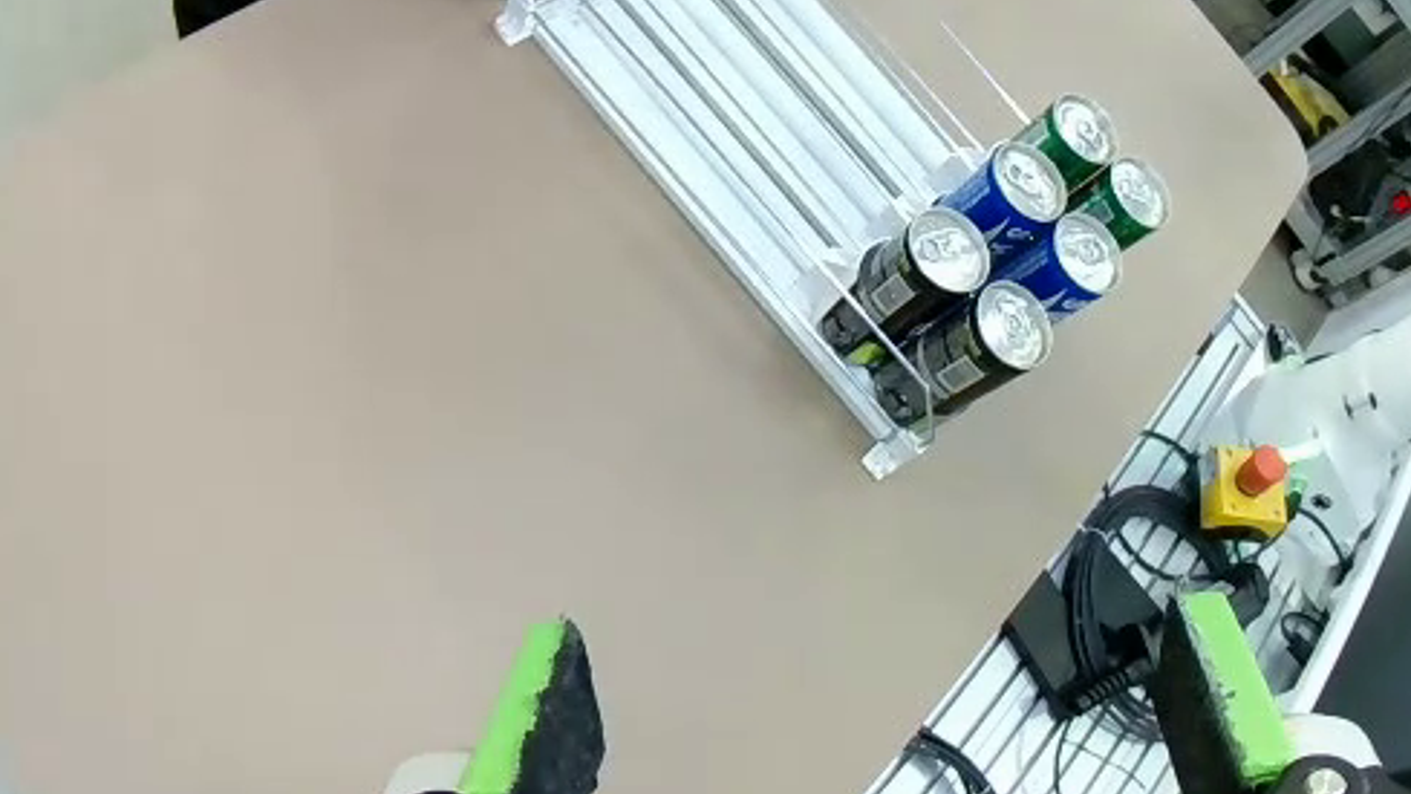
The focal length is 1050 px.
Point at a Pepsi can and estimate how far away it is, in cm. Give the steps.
Pixel: (1014, 194)
Endpoints: (981, 169), (1046, 234)
Apparent size = sqrt((1046 - 981)^2 + (234 - 169)^2) = 92 px
Actual size: about 5.5 cm
Distance = focal length * actual size / apparent size = 1050 * 5.5 / 92 = 62.8 cm
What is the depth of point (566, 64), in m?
0.643
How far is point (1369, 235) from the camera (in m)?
2.332
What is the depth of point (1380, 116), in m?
2.085
